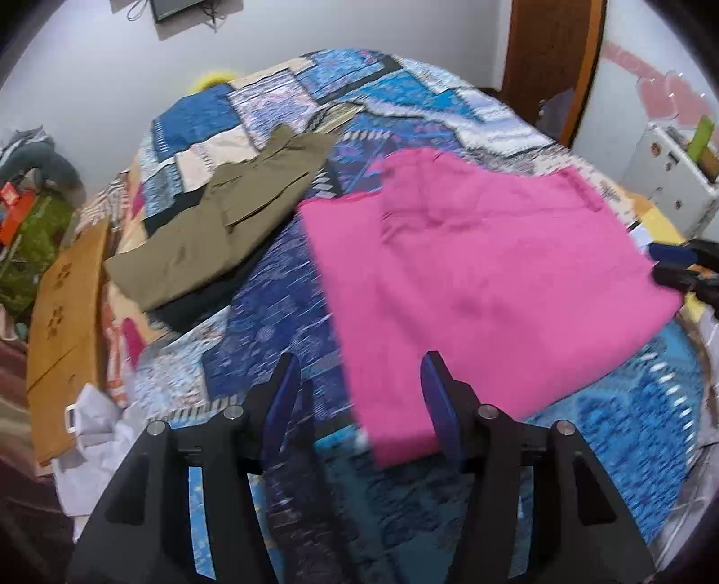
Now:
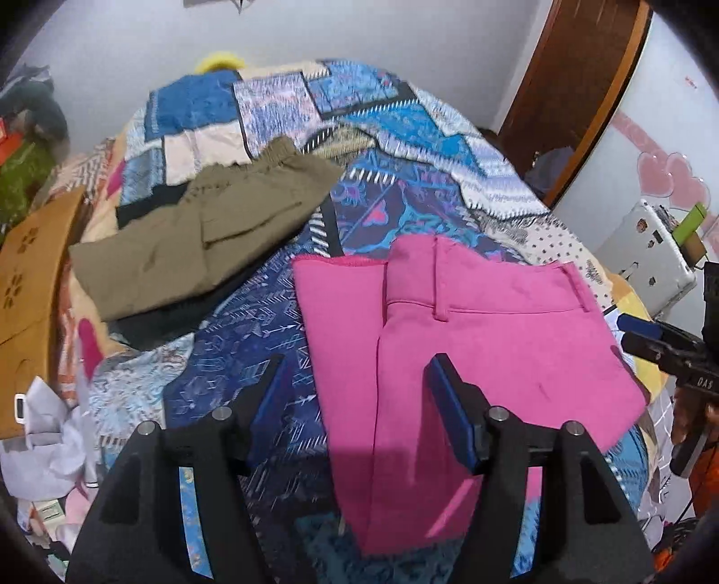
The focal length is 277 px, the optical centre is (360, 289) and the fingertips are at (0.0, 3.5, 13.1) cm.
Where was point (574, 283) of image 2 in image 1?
[578, 184]
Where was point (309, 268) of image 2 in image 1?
[312, 209]
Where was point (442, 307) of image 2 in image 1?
[435, 211]
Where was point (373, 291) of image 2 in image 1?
[372, 217]
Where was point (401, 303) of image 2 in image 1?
[395, 215]
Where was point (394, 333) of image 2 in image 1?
[391, 245]
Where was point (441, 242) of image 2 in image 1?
[426, 152]
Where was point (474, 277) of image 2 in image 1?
[468, 184]
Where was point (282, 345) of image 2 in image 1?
[298, 281]
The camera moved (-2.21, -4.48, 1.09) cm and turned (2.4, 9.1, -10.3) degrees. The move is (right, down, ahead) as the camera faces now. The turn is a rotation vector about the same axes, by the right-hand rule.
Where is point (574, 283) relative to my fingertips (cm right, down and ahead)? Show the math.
Same point in image 1: (578, 184)
Lens distortion: too large to triangulate
Depth by eye: about 19.3 cm
Right of the camera: about 19.2 cm
Down from the camera: about -0.5 cm
Offset = (right, down, depth) - fingertips = (19.2, -0.5, 19.3) - (0.0, 3.5, 13.1) = (19.2, -4.0, 6.2) cm
Would closing now pinch that exact spot? no
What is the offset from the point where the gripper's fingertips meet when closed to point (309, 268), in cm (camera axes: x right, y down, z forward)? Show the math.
Same point in image 1: (312, 209)
Lens distortion: small
With the camera's turn undone = (312, 209) rotated by (-2.4, -9.1, 10.3) degrees = (281, 207)
Parallax in y = 207 - 268 = -61 px
Pixels from centre = 207 - 289 = -82 px
Depth = (focal length * move down - pixels from centre * move ahead) / parallax = (277 * (-4.48) - (-82) * 1.09) / (-61) = (-1240.96 - (-89.38)) / (-61) = -1151.58 / (-61) = 18.9 cm
Right of the camera = (x - centre x) * depth / focal length = (309 - 360) * 18.9 / 277 = -3.5 cm
Down from the camera = (y - centre y) * depth / focal length = (268 - 289) * 18.9 / 277 = -1.4 cm
Offset = (right, down, depth) - fingertips = (-3.5, -1.4, 18.9) - (0.0, 3.5, 13.1) = (-3.5, -4.9, 5.8) cm
Would closing now pinch that exact spot? no
